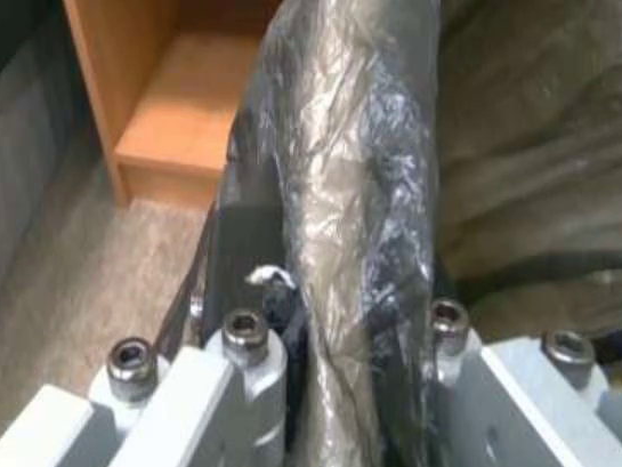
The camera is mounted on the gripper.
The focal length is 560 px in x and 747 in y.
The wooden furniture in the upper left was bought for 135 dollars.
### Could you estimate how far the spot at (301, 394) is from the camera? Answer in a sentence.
In camera coordinates, the spot at (301, 394) has a depth of 10.9 cm.

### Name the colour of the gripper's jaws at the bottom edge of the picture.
White

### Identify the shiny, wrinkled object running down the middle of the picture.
It is a piece of crinkled, see-through plastic, like a plastic bag.

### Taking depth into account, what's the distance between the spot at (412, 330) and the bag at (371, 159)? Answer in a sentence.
distance from the spot at (412, 330) to the bag at (371, 159) is roughly 2.7 cm

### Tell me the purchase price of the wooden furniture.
135 dollars

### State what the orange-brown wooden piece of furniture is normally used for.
Storing or holding things

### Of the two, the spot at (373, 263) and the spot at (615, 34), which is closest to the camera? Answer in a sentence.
The spot at (373, 263) and the spot at (615, 34) differ in depth, and the closer of them is the spot at (373, 263).

